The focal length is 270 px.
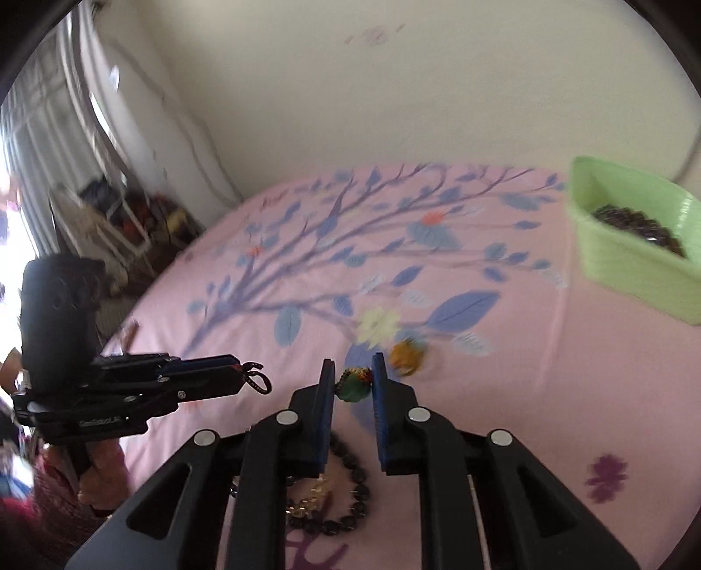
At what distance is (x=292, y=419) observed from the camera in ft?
0.248

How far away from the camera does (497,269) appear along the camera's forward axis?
18.0cm

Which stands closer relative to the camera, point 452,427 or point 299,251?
point 452,427

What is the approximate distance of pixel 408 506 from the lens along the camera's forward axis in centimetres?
10.0

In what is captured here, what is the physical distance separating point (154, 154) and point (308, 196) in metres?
0.480

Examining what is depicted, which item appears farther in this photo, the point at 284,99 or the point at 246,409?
the point at 284,99

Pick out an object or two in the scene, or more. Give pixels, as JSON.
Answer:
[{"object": "dark bead bracelet", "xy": [350, 491]}, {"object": "light green plastic box", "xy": [631, 267]}]

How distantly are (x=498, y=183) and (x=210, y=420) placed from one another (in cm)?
38.4

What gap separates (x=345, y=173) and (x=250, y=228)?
0.624ft

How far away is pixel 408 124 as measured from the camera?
31.0 centimetres

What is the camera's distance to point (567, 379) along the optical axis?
0.354ft

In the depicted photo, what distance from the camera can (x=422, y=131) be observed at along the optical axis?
1.012ft

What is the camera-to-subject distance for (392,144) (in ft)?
1.150

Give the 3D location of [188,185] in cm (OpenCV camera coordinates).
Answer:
(-43.9, -30.7, 58.0)

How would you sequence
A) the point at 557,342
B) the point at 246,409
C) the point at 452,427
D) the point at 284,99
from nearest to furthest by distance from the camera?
the point at 452,427, the point at 557,342, the point at 246,409, the point at 284,99

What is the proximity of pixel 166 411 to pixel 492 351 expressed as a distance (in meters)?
0.186

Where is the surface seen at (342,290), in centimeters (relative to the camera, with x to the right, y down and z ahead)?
(-0.8, -0.8, 22.5)

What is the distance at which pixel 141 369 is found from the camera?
150 millimetres
